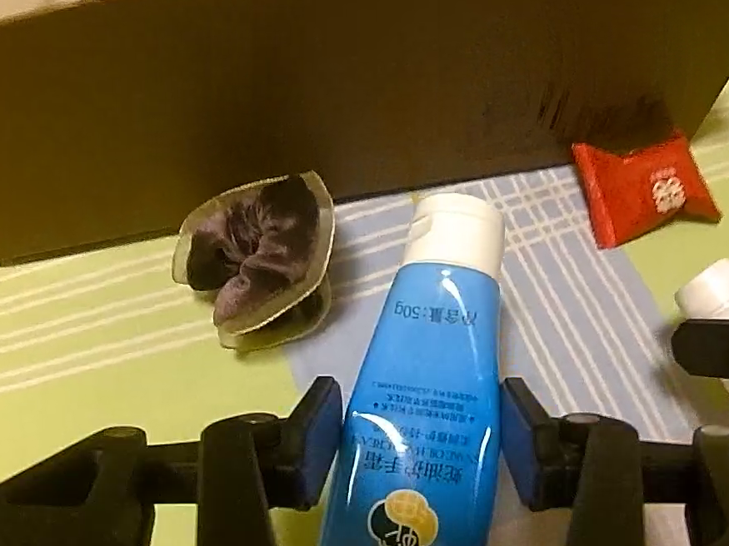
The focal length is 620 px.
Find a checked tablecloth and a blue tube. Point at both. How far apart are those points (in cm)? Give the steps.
Checked tablecloth: pixel (47, 345), depth ≈ 21.5 cm
Blue tube: pixel (431, 370), depth ≈ 14.7 cm
Difference in the image plane ≈ 15.3 cm
Depth difference = 21.5 − 14.7 = 6.8 cm
Straight-line distance = √(difference in the image plane² + depth difference²) = √(15.3² + 6.8²) = 16.7 cm
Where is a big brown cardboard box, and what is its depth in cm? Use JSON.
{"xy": [306, 71], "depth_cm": 19.2}
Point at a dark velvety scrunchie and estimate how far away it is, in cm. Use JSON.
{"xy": [264, 262], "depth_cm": 19.8}
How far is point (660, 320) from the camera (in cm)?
24.3
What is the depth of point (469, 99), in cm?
22.5
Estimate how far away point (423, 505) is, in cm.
12.9
